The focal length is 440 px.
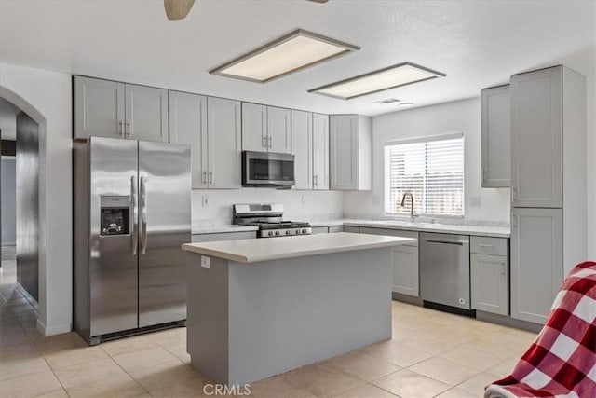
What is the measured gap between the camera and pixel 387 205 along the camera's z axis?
19.7ft

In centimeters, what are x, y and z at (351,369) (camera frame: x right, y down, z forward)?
(38, 121, 312)

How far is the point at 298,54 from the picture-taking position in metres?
3.39

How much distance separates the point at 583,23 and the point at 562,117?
108cm

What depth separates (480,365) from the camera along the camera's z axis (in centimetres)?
318

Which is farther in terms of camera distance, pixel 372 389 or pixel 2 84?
pixel 2 84

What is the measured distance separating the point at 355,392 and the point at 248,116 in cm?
341

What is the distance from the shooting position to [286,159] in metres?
5.53

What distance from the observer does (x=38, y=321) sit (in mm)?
4117

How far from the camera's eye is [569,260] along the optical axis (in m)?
3.81

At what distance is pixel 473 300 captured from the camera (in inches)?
172

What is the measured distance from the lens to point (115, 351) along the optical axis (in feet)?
11.5

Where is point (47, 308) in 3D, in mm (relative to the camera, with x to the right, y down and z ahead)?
(-2212, 964, 3906)

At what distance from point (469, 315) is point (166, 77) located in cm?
379

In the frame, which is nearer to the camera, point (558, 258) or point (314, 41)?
point (314, 41)

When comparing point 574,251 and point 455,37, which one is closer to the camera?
point 455,37

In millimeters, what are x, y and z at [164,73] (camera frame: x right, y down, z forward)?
(-1196, -1125, 3951)

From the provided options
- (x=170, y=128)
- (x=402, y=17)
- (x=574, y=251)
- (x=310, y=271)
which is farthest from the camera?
(x=170, y=128)

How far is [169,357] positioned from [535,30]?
3.49 metres

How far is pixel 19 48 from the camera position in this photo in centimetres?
328

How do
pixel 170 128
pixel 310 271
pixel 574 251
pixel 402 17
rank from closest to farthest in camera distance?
pixel 402 17
pixel 310 271
pixel 574 251
pixel 170 128

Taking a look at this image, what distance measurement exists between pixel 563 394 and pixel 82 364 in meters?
3.07

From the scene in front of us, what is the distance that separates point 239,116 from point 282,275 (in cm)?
259
